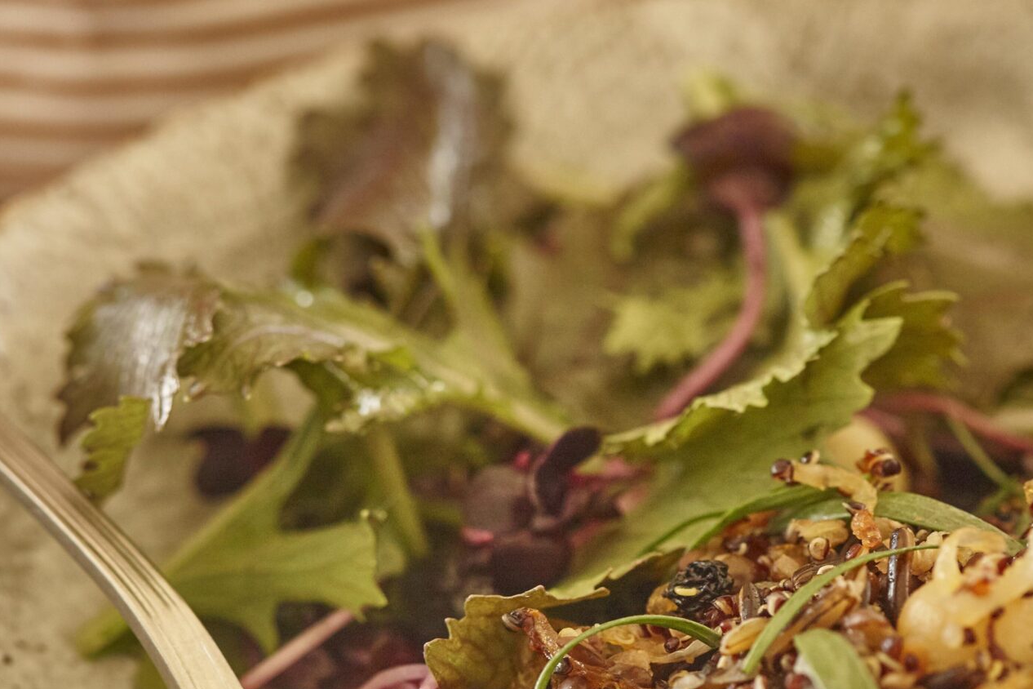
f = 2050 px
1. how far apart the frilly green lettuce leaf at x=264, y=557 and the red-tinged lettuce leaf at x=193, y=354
27 mm.
